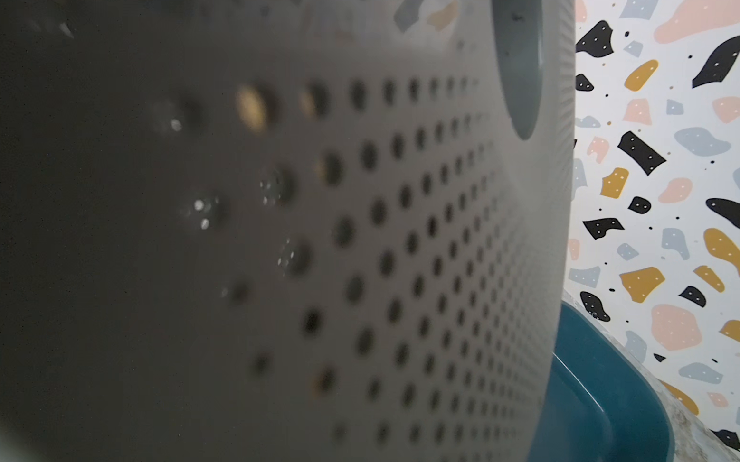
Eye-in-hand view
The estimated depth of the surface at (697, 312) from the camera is 40.5 cm.
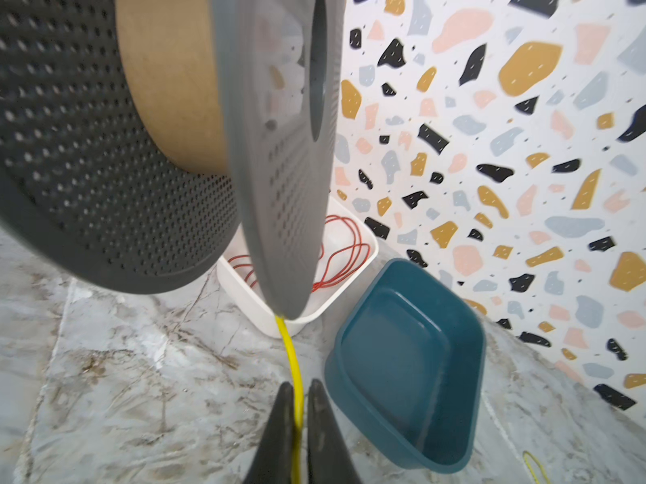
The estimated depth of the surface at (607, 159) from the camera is 40.1 cm.
